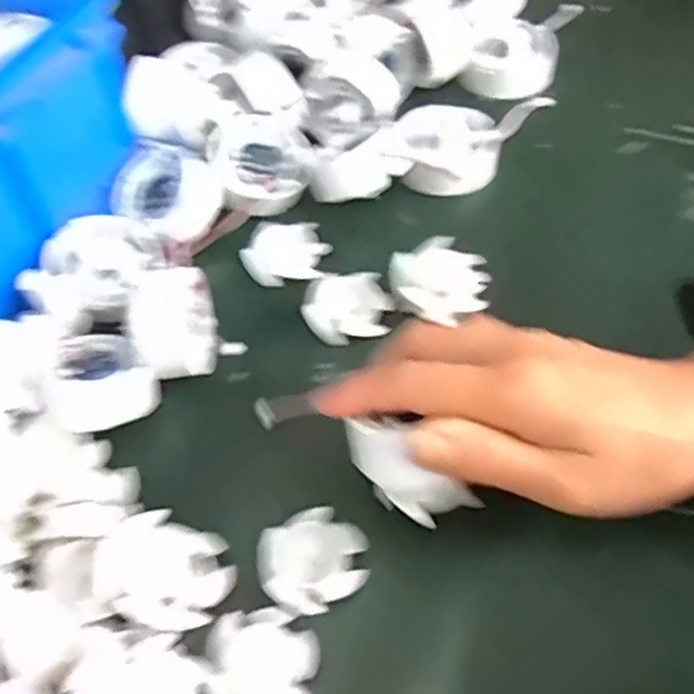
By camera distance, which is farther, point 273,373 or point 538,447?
point 273,373

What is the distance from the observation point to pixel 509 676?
11.65 inches

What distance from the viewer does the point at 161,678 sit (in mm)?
279

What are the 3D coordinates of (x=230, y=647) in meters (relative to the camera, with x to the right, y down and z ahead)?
(-0.047, 0.120, 0.296)

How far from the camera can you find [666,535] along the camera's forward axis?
1.026 ft

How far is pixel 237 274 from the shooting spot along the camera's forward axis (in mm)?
411

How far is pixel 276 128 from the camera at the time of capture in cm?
43.5

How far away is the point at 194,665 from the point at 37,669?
0.059 metres

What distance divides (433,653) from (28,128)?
0.304 meters

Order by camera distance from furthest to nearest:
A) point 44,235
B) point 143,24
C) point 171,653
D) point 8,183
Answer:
point 143,24
point 44,235
point 8,183
point 171,653

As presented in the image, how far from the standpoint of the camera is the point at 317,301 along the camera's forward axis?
1.262 ft

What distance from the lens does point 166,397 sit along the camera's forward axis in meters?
0.371

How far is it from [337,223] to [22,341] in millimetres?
189

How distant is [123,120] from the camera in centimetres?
43.1

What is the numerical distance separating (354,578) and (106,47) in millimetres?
297

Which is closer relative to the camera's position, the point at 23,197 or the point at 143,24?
the point at 23,197

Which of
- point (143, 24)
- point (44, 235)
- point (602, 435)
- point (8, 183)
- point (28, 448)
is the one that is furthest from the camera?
point (143, 24)

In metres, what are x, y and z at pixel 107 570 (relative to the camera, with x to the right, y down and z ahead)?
(-0.096, 0.089, 0.293)

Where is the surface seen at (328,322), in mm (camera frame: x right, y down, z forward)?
(-10, -13, 382)

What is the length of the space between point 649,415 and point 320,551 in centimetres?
14.2

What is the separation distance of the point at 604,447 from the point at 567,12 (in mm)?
392

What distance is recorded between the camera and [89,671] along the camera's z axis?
0.268 metres

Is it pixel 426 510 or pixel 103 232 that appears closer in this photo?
pixel 426 510
